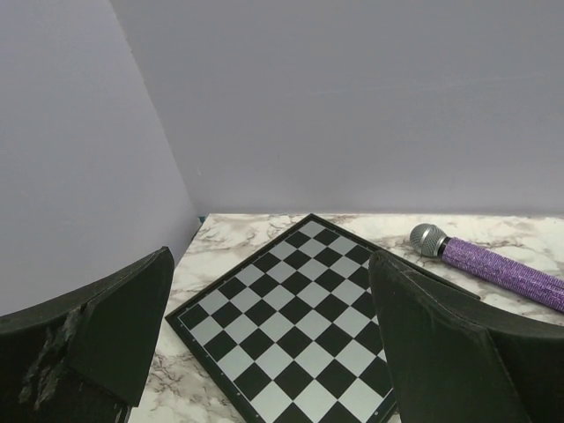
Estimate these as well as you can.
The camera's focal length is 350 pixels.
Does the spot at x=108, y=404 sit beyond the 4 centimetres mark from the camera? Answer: yes
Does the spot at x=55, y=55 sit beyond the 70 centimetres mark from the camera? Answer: no
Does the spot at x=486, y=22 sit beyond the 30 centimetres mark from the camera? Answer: yes
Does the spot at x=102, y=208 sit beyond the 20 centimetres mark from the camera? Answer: yes
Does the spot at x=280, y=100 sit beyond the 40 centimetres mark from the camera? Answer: yes
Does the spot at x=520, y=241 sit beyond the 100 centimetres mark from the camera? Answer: no
